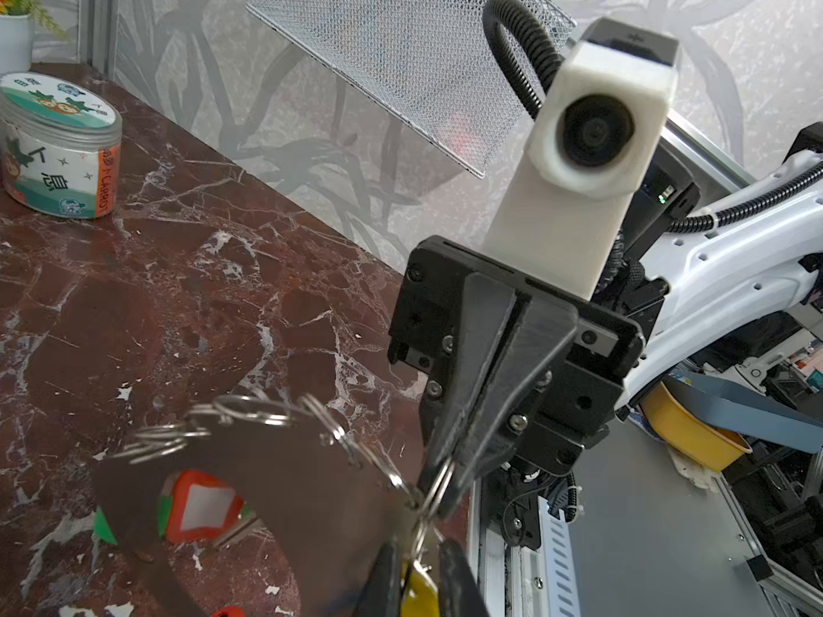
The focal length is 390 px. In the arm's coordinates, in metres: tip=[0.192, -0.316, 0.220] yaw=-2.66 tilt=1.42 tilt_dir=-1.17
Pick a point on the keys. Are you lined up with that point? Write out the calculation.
Keys: at (420, 607)
Spot straight below the gripper: (417, 567)
Gap right in the picture ~ 0.002 m
Gap up in the picture ~ -0.007 m
Picture right, in the arm's axes = (cos(yaw), sin(yaw)) = (cos(-2.66), sin(-2.66)) = (-0.886, -0.463)
Picture up, in the arm's axes = (-sin(yaw), cos(yaw)) = (0.463, -0.886)
Move = gap right * picture right + gap up * picture up = 0.002 * (-0.886, -0.463) + (-0.007) * (0.463, -0.886) = (-0.005, 0.005) m
New position = tip + move = (0.192, -0.316) + (-0.005, 0.005) = (0.187, -0.311) m
Length of the move = sqrt((-0.005)**2 + 0.005**2) = 0.007 m
Lined up (within 0.02 m)? 0.007 < 0.02, so yes
